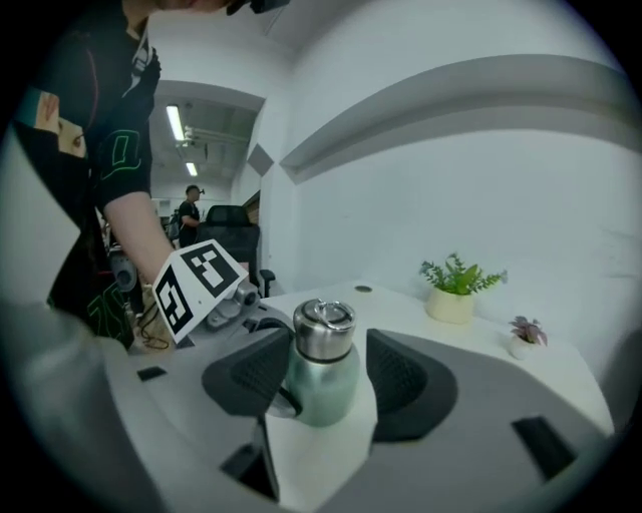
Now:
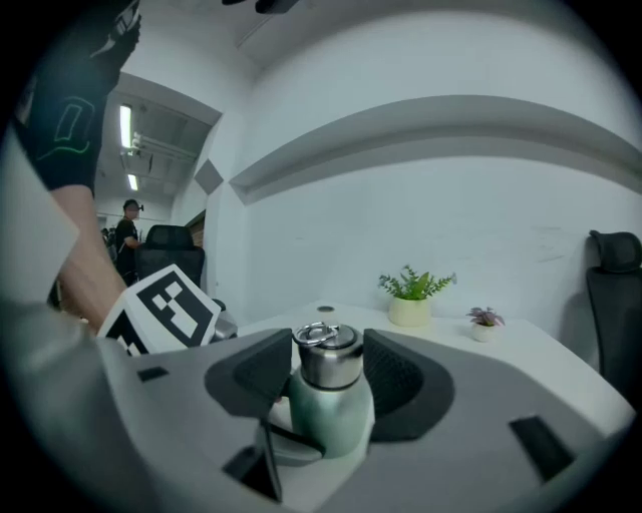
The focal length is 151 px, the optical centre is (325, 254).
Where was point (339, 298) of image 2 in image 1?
[380, 280]
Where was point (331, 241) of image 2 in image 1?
[376, 221]
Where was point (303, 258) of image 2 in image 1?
[348, 236]
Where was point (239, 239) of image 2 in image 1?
[290, 217]
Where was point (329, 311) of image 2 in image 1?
[367, 291]
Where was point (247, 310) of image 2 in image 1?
[294, 282]
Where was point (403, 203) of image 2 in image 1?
[456, 182]
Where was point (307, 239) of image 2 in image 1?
[352, 218]
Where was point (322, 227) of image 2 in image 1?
[368, 206]
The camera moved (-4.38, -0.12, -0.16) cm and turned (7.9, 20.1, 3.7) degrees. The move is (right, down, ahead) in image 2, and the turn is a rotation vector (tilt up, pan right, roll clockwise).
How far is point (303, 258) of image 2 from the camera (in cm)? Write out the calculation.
Same point in image 1: (348, 236)
Lens distortion: small
Corrected for the turn = (348, 236) rotated by (-7.9, -20.1, -3.7) degrees = (294, 257)
Parallax in x = 294 - 303 = -9 px, too small to triangulate
Estimated depth: about 74.1 cm
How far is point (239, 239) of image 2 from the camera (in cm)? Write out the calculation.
Same point in image 1: (290, 217)
Lens distortion: too large to triangulate
Estimated depth: about 103.0 cm
